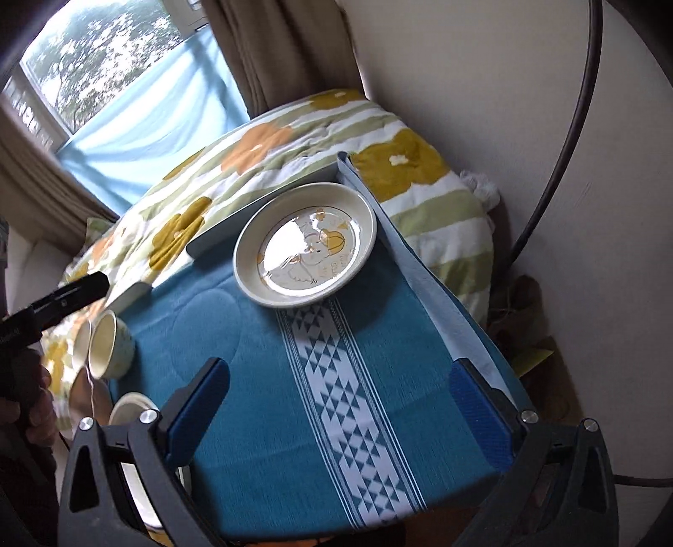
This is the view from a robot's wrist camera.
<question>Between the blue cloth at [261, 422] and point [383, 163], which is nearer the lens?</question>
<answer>the blue cloth at [261, 422]</answer>
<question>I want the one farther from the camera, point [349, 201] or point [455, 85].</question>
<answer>point [455, 85]</answer>
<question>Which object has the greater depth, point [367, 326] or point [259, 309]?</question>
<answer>point [259, 309]</answer>
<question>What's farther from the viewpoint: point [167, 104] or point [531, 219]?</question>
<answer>point [167, 104]</answer>
